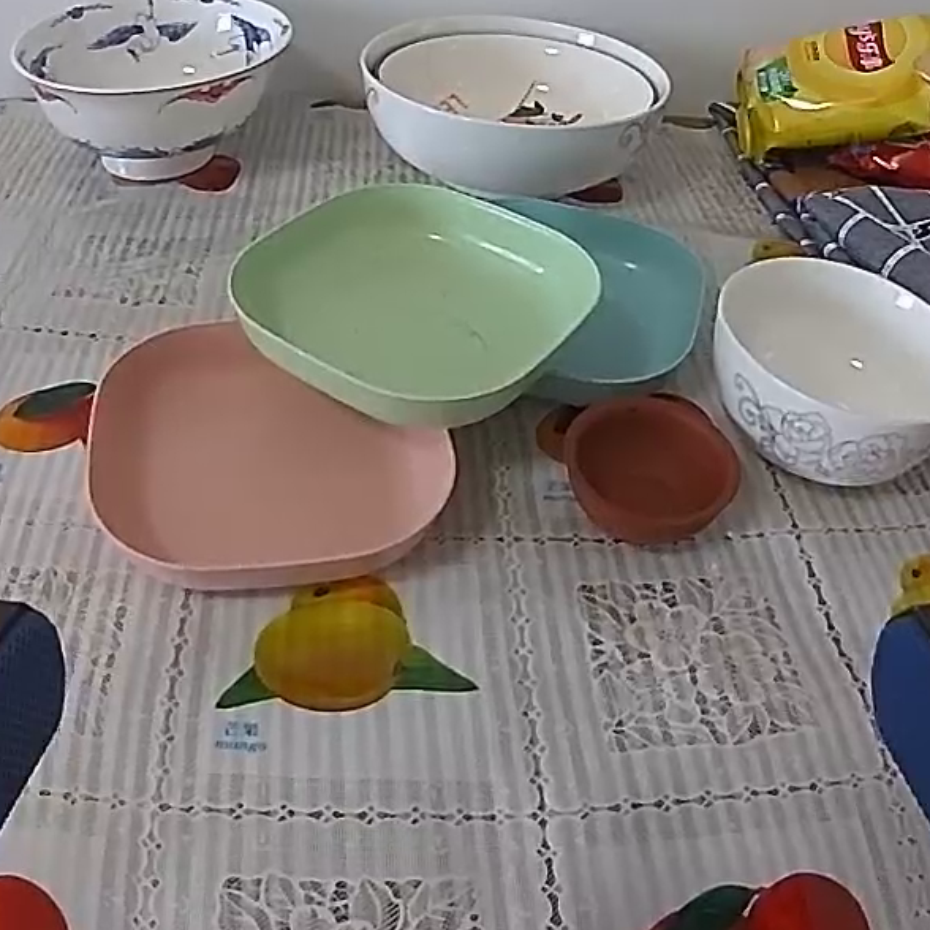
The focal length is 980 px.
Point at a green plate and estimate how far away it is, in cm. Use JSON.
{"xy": [416, 304], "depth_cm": 44.2}
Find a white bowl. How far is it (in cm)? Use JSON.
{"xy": [843, 367], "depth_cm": 44.5}
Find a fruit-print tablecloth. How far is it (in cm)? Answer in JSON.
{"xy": [361, 818], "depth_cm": 27.9}
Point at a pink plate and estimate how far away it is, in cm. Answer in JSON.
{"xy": [266, 470], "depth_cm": 39.2}
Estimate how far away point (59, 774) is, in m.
0.28
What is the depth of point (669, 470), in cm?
39.7
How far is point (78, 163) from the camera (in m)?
0.60
